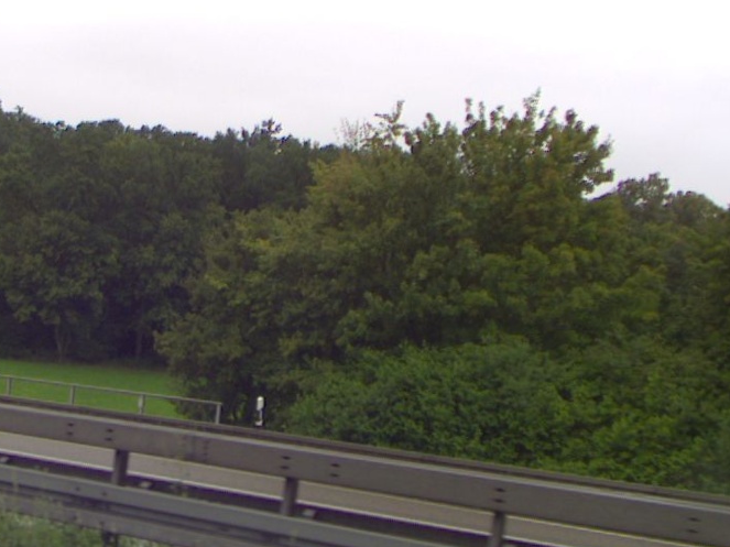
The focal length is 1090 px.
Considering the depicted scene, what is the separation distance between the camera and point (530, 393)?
79.1 ft

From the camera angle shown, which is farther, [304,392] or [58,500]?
[304,392]

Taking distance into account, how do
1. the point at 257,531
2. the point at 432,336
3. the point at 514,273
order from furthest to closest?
the point at 432,336, the point at 514,273, the point at 257,531

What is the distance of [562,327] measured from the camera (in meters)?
27.2

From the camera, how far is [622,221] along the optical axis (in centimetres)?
2652

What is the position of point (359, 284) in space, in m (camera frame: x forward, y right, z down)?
(27.34, -0.18, 0.28)

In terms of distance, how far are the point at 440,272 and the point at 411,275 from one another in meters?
3.48

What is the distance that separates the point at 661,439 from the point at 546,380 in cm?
261

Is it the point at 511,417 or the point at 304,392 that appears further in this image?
the point at 304,392

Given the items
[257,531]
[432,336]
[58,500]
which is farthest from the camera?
[432,336]

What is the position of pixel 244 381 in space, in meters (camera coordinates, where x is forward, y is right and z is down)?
(30.54, -3.32, 2.90)

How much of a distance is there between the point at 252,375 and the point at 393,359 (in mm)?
7352

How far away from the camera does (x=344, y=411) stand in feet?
82.8

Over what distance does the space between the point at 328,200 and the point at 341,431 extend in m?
7.52

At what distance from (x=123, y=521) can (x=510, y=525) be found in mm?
2447

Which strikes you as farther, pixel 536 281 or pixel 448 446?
pixel 536 281

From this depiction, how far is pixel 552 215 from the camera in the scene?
26.6m

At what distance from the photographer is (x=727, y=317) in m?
25.3

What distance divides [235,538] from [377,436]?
17.9 meters

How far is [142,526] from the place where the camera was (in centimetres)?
700

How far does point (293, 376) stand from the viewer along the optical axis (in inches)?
1094

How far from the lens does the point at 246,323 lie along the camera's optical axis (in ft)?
106

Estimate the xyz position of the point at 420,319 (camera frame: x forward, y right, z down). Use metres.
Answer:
(26.69, 1.21, 1.08)
